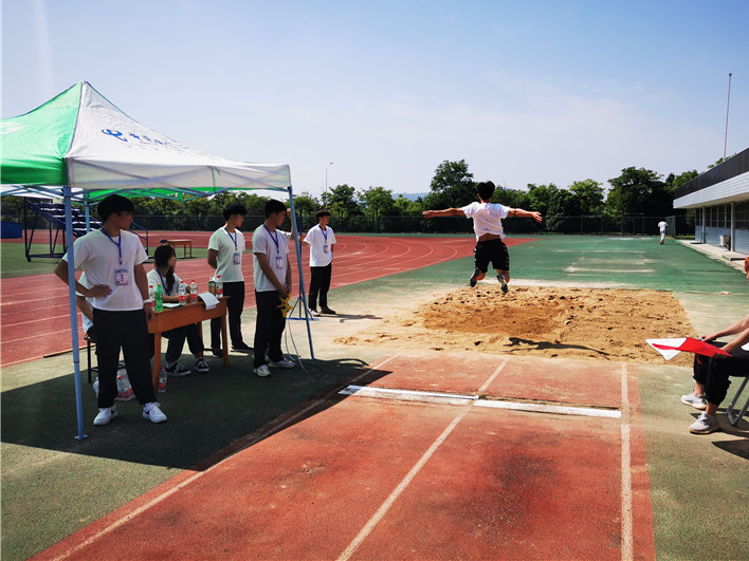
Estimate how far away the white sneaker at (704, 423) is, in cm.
483.8
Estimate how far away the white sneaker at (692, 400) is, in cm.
546.8
